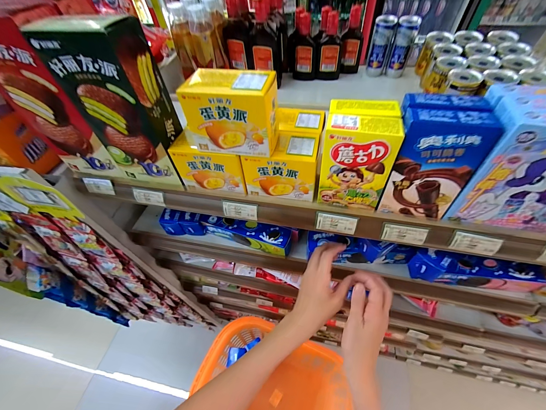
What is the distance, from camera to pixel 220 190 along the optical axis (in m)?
0.40

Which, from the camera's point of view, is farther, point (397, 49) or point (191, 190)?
point (397, 49)

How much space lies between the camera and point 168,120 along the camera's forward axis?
354mm

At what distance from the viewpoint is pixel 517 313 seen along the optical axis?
19.40 inches

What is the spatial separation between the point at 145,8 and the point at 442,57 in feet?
8.19

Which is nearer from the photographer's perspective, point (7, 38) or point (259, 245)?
point (7, 38)

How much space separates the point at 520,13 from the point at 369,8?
1131 mm

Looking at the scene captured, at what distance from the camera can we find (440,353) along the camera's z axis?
864 mm

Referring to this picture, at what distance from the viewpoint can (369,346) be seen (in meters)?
0.34

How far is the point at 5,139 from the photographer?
420 mm

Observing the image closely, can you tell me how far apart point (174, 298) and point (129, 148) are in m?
0.59

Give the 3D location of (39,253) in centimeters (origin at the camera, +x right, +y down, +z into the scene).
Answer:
(-60.3, 12.6, 63.4)

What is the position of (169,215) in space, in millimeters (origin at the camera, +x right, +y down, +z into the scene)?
(-240, 23, 564)

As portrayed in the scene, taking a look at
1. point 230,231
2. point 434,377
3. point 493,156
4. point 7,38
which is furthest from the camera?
point 434,377

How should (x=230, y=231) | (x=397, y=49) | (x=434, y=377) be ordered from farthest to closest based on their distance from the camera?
(x=434, y=377) → (x=397, y=49) → (x=230, y=231)

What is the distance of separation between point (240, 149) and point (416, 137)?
21.2 centimetres

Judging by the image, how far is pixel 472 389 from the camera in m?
1.39

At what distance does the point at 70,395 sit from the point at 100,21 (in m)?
1.57

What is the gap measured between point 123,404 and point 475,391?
202.1 cm

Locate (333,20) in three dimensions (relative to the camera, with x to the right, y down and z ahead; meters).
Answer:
(0.151, -0.457, 0.597)

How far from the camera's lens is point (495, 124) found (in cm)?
24.0

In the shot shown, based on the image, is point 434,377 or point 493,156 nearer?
point 493,156

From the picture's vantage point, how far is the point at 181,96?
0.28 meters
